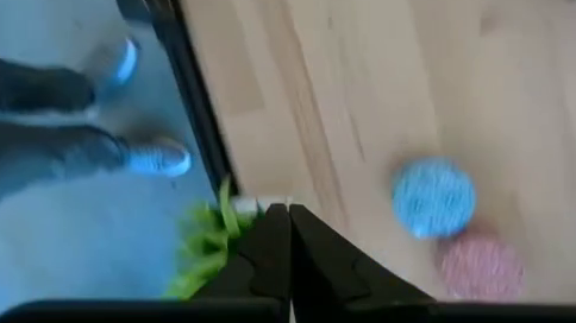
If a horizontal line sweeps down the photo from its top edge, which would it touch first, the blue disc near (434, 191) or the pink disc near (482, 266)?
the blue disc
Where would the pink disc near (482, 266) land, top or bottom, once the image is given a quarter-turn clockwise?
bottom
